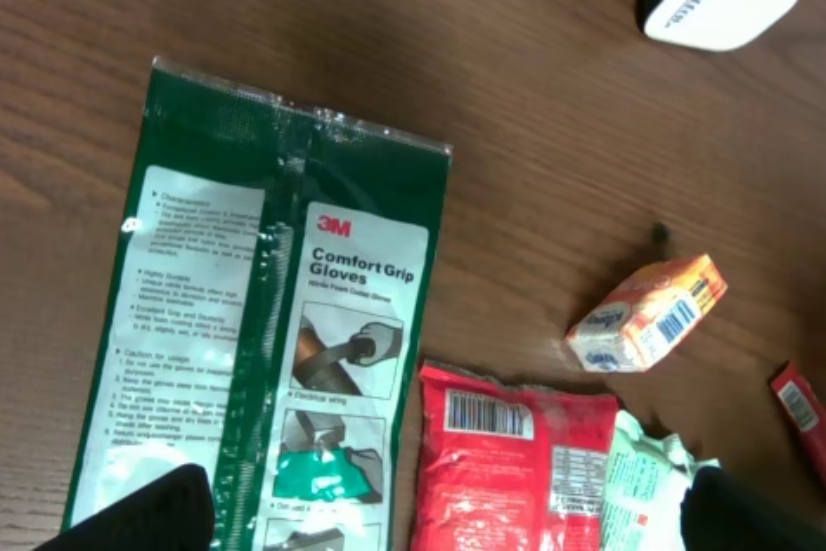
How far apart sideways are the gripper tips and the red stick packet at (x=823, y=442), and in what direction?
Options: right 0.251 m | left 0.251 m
right 0.251 m
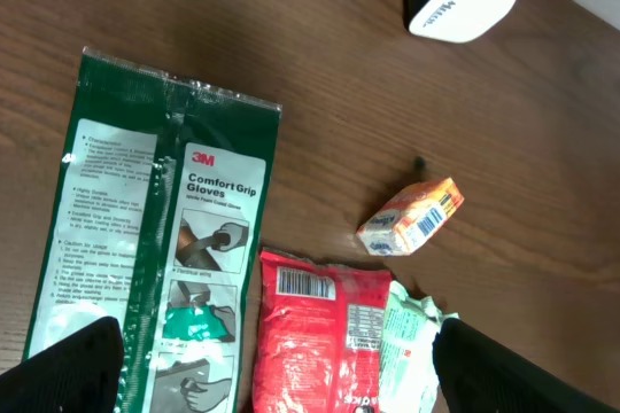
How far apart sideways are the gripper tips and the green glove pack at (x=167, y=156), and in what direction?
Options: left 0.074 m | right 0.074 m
left 0.074 m
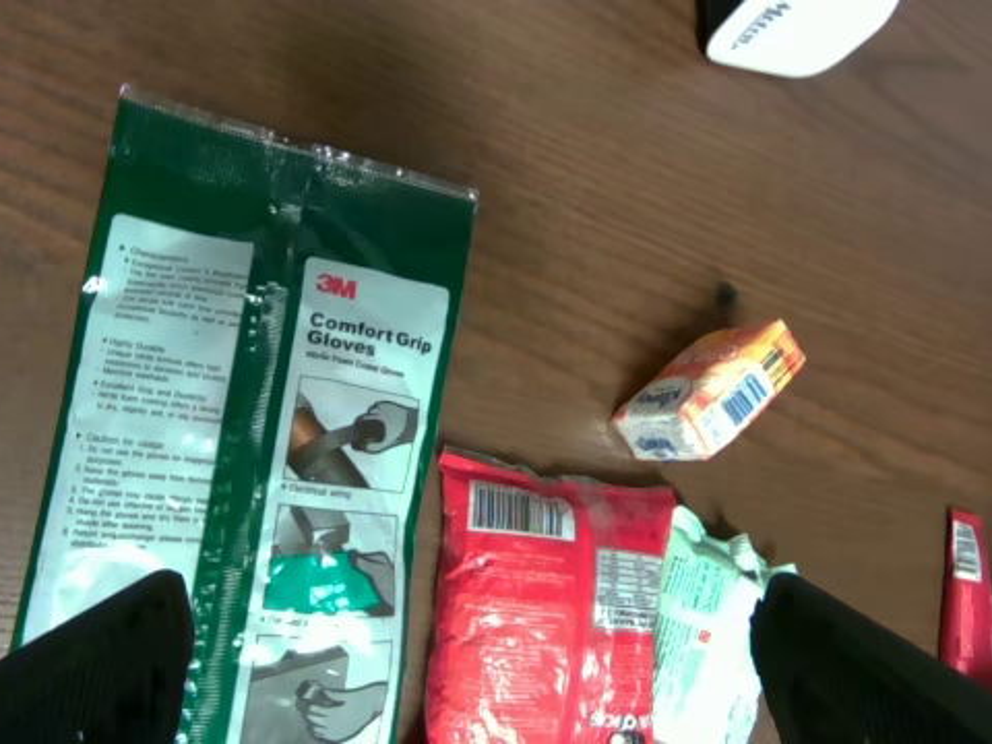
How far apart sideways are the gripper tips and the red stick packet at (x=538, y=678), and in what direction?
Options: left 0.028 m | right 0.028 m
right 0.028 m
